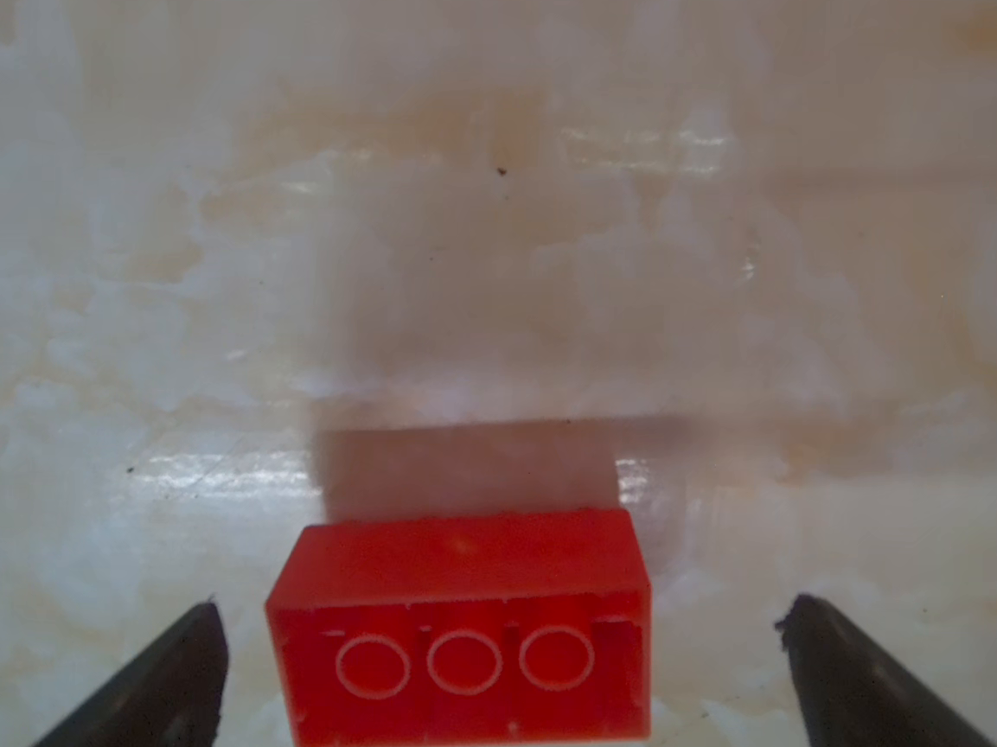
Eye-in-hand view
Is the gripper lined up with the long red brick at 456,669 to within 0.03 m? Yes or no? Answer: Yes
